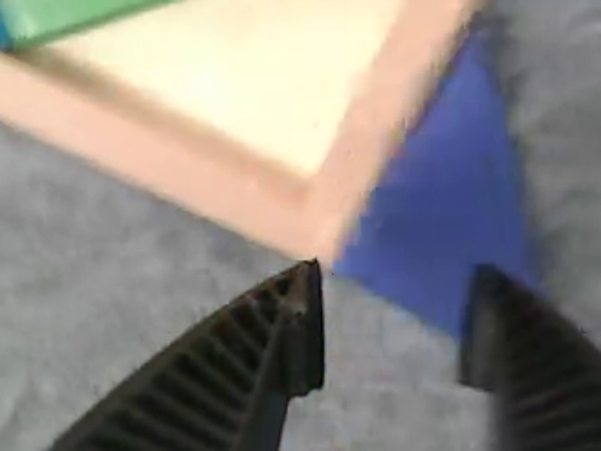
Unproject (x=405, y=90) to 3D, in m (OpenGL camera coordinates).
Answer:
(0.017, 0.022, -0.133)

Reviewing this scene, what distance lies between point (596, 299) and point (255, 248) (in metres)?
0.064

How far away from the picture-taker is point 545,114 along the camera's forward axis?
14.2cm

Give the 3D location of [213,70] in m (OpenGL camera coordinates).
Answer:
(-0.015, 0.026, -0.138)

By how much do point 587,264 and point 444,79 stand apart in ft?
0.153

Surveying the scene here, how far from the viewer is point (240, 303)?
115 millimetres

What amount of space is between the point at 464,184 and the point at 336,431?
5.9 centimetres

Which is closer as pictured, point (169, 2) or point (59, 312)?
point (169, 2)

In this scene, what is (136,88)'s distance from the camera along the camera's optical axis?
0.461 ft

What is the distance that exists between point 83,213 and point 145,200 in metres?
0.012

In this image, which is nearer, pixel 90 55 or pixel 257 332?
pixel 257 332

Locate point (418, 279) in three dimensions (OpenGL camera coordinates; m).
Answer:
(0.021, -0.009, -0.145)

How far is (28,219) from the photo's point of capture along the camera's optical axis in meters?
0.155

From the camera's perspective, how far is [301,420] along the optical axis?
16.7 centimetres

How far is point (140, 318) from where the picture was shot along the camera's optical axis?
0.161 m

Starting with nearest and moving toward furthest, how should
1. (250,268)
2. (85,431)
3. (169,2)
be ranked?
(85,431) → (169,2) → (250,268)

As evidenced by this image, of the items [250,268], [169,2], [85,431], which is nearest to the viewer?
[85,431]

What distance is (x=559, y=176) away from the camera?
5.75 inches

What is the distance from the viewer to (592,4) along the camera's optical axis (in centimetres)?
13.5

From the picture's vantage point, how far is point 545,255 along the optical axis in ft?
0.497

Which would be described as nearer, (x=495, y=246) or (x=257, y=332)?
(x=257, y=332)
